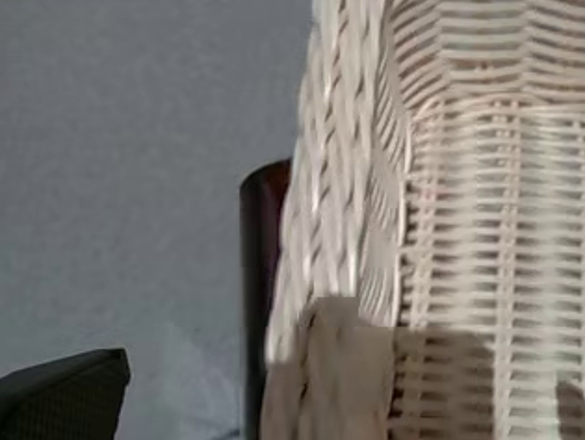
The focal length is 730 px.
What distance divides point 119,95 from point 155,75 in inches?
1.44

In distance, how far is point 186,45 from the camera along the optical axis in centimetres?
69.7

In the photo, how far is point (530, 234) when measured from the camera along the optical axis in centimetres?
21.5

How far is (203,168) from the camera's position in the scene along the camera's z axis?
64.8cm

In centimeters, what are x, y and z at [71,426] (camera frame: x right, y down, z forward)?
(-2.8, 2.7, 9.4)

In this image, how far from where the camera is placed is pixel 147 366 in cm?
58.9

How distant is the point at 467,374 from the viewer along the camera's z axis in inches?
7.97

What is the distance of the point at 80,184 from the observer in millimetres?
657

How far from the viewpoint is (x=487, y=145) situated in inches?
8.92

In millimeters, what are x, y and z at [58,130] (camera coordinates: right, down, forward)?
(-207, -77, 680)

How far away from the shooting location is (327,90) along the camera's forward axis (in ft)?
0.593

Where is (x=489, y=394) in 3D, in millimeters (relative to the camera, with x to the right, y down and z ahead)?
(56, 50, 200)

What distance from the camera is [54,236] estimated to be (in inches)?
25.26

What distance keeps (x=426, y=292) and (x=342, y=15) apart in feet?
0.261

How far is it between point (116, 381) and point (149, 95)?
59.9 centimetres
